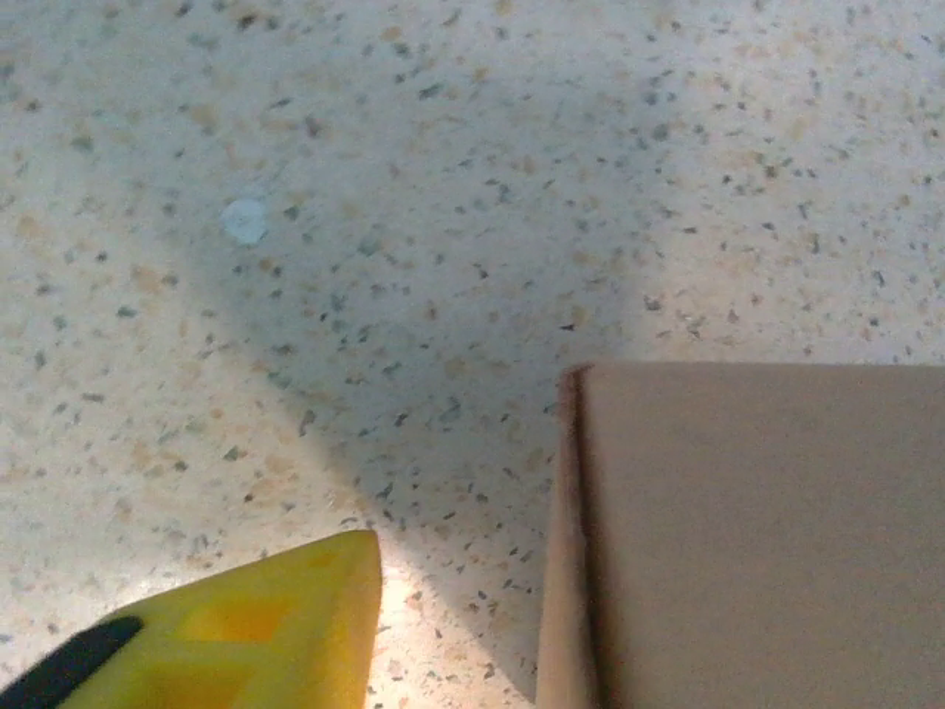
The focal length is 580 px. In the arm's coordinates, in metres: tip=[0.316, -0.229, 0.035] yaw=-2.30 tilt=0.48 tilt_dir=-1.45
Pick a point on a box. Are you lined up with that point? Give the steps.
Box: at (753, 601)
Spot straight below the gripper: (443, 512)
Gap right in the image ~ 0.012 m
Gap up in the image ~ 0.016 m (measured parallel to the ground, though from here the point appears below the landing spot)
Image right, in the arm's axes = (cos(yaw), sin(yaw)) = (cos(-2.30), sin(-2.30)) = (-0.666, -0.746)
Image up, in the arm's axes = (-sin(yaw), cos(yaw)) = (0.746, -0.666)
Move = gap right * image right + gap up * image up = 0.012 * (-0.666, -0.746) + 0.016 * (0.746, -0.666) = (0.004, -0.020) m
Goal = tip + move = (0.316, -0.229) + (0.004, -0.020) = (0.320, -0.249) m
Distance to move = sqrt(0.004**2 + (-0.020)**2) = 0.02040 m
Lined up (within 0.02 m)? 0.02040 >= 0.02, so no
